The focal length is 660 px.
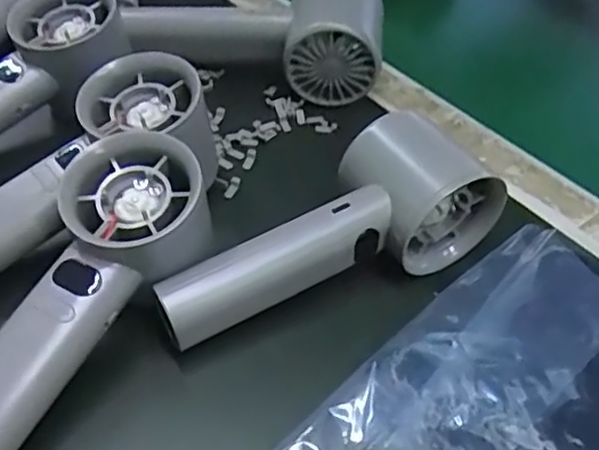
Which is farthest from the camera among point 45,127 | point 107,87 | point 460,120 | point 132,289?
point 460,120

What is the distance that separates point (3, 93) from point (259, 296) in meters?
0.17

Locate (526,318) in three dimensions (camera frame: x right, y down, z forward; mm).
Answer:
(95, 39, 280)

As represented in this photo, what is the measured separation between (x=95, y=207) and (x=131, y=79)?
0.265 feet

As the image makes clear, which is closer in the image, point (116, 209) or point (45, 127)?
point (116, 209)

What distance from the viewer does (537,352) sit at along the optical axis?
0.875 ft

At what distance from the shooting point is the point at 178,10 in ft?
1.31

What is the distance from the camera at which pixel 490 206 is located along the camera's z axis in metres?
0.31

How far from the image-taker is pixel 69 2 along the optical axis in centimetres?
35.5

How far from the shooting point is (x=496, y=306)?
11.08 inches

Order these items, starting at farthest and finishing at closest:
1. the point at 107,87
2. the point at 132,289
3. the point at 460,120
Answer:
the point at 460,120 → the point at 107,87 → the point at 132,289

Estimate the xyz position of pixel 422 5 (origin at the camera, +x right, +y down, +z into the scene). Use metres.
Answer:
(0.109, -0.194, 0.593)

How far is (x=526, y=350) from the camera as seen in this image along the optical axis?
26.6cm

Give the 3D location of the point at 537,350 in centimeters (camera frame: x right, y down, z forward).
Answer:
(9.6, 5.0, 26.8)

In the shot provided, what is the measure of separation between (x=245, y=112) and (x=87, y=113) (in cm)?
11.1

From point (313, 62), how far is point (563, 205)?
0.16m

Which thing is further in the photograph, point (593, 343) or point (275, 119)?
point (275, 119)

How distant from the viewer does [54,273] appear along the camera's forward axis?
0.25 meters

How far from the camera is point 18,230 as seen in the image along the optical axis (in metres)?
0.28

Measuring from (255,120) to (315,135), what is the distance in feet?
0.12

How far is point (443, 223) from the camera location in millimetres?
312

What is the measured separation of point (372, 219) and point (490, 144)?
137mm

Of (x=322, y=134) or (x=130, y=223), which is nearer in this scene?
(x=130, y=223)
